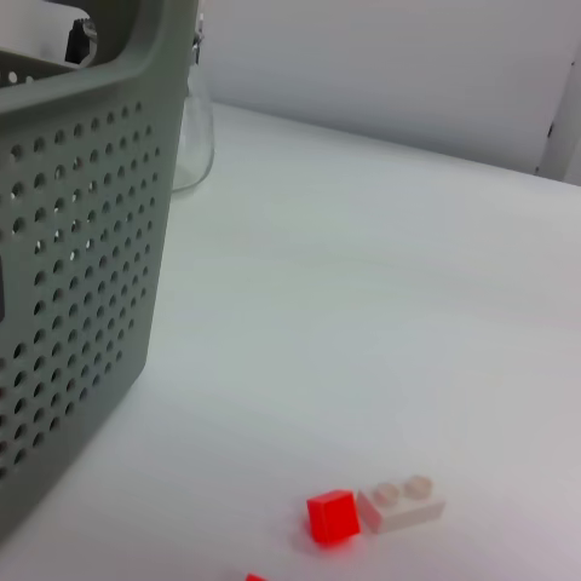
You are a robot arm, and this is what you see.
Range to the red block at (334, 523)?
about 27.4 cm
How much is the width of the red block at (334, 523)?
about 1.8 cm
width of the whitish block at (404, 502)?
about 1.7 cm
